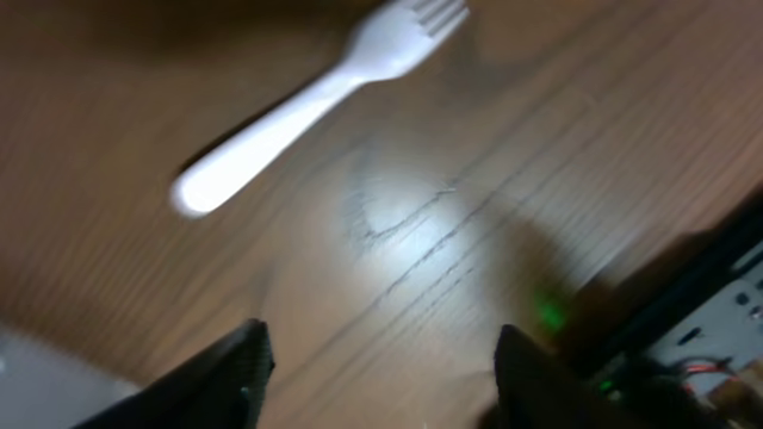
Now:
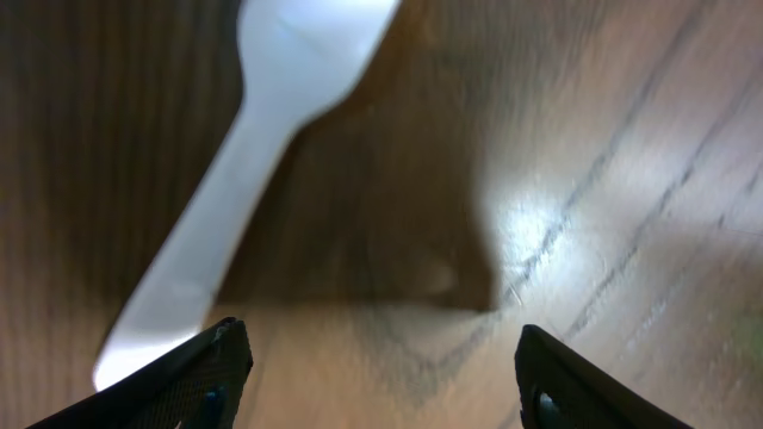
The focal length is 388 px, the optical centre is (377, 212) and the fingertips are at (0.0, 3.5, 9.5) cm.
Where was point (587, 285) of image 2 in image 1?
[464, 211]
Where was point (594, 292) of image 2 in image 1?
[466, 217]
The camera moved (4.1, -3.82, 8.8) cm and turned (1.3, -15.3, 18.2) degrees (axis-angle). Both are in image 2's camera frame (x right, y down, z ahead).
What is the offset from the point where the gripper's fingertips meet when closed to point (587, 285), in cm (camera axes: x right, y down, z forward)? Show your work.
Same point in image 1: (464, 211)
Lens distortion: small
Corrected for the turn = (464, 211) rotated by (-1.3, 15.3, -18.2) degrees = (577, 173)
Shift in y = 173 - 285 = -112 px
Pixels from centre = 173 - 212 = -39 px
Depth = (focal length * move down - pixels from centre * move ahead) / shift = (388 * (-3.82) - (-39) * 8.8) / (-112) = (-1482.16 - (-343.2)) / (-112) = -1138.96 / (-112) = 10.2 cm
Right of the camera = (x - centre x) * depth / focal length = (587 - 377) * 10.2 / 388 = 5.5 cm
Down from the camera = (y - centre y) * depth / focal length = (285 - 212) * 10.2 / 388 = 1.9 cm
From the fingertips = (right, down, depth) - fingertips = (5.5, 1.9, 10.2) - (0.0, 3.5, 9.5) = (5.5, -1.6, 0.7) cm
If I closed now, would that point be between the fingertips? no
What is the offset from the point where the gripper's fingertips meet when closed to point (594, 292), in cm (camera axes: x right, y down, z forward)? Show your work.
Same point in image 1: (466, 217)
Lens distortion: small
Corrected for the turn = (466, 217) rotated by (-1.3, 15.3, -18.2) degrees = (581, 178)
Shift in y = 178 - 292 = -114 px
Pixels from centre = 178 - 212 = -34 px
Depth = (focal length * move down - pixels from centre * move ahead) / shift = (388 * (-3.82) - (-34) * 8.8) / (-114) = (-1482.16 - (-299.2)) / (-114) = -1182.96 / (-114) = 10.4 cm
Right of the camera = (x - centre x) * depth / focal length = (594 - 377) * 10.4 / 388 = 5.8 cm
Down from the camera = (y - centre y) * depth / focal length = (292 - 212) * 10.4 / 388 = 2.1 cm
From the fingertips = (right, down, depth) - fingertips = (5.8, 2.1, 10.4) - (0.0, 3.5, 9.5) = (5.8, -1.4, 0.9) cm
If I closed now, would that point be between the fingertips? no
